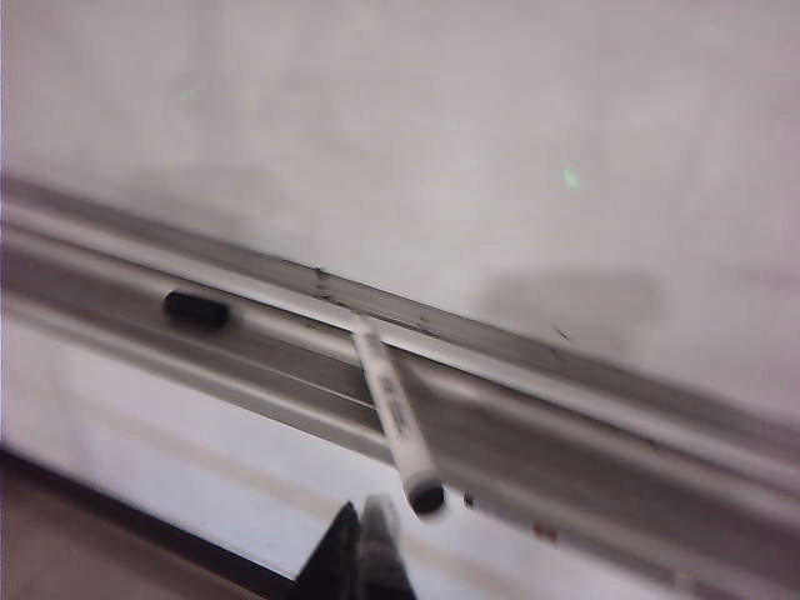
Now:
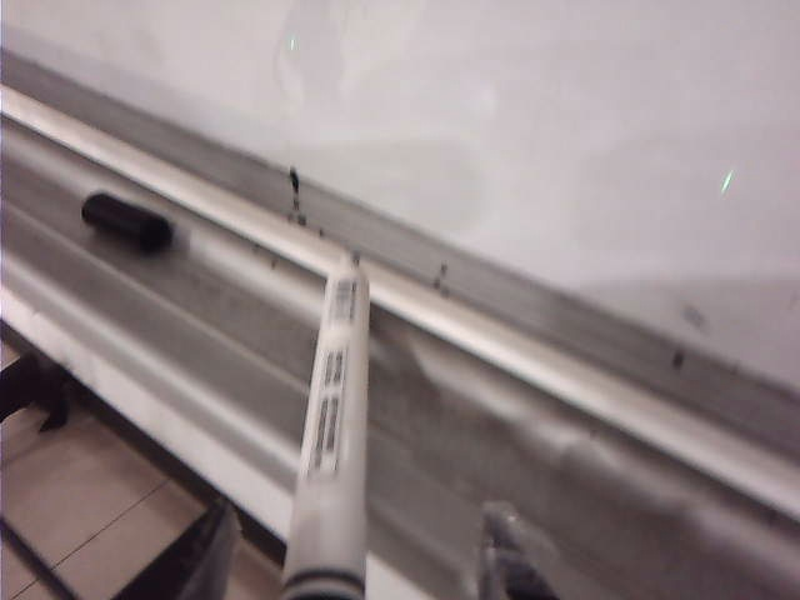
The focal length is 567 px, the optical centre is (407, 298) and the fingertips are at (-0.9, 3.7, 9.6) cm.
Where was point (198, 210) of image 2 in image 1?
[246, 296]
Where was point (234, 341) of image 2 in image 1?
[301, 378]
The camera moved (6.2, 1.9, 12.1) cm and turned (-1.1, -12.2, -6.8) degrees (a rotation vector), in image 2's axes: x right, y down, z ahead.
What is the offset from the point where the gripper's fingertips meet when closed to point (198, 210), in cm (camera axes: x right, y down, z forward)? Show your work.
Match in image 1: (246, 296)
Lens distortion: small
With the camera's turn undone = (246, 296) rotated by (1.1, 12.2, 6.8) degrees = (372, 274)
Disparity in x = 372 − 198 = 174 px
Pixels from centre = 372 − 407 = -35 px
Depth = (focal length × move right − pixels from centre × move ahead) / disparity = (567 × 6.2 − (-35) × 12.1) / 174 = (3515.4 − (-423.5)) / 174 = 3938.9 / 174 = 22.6 cm
Right of the camera = (x − centre x) × depth / focal length = (198 − 407) × 22.6 / 567 = -8.3 cm
Down from the camera = (y − centre y) × depth / focal length = (210 − 298) × 22.6 / 567 = -3.5 cm
Offset = (right, down, depth) − fingertips = (-8.3, -3.5, 22.6) − (-0.9, 3.7, 9.6) = (-7.4, -7.2, 13.0) cm
If I closed now, would that point be between the fingertips? no
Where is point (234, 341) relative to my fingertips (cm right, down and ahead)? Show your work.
Match in image 1: (301, 378)
Lens distortion: small
With the camera's turn undone = (301, 378) rotated by (1.1, 12.2, 6.8) degrees = (415, 360)
Disparity in x = 415 − 234 = 181 px
Pixels from centre = 415 − 407 = 8 px
Depth = (focal length × move right − pixels from centre × move ahead) / disparity = (567 × 6.2 − 8 × 12.1) / 181 = (3515.4 − 96.8) / 181 = 3418.6 / 181 = 18.9 cm
Right of the camera = (x − centre x) × depth / focal length = (234 − 407) × 18.9 / 567 = -5.8 cm
Down from the camera = (y − centre y) × depth / focal length = (341 − 298) × 18.9 / 567 = 1.4 cm
Offset = (right, down, depth) − fingertips = (-5.8, 1.4, 18.9) − (-0.9, 3.7, 9.6) = (-4.9, -2.3, 9.3) cm
If I closed now, would that point be between the fingertips? no
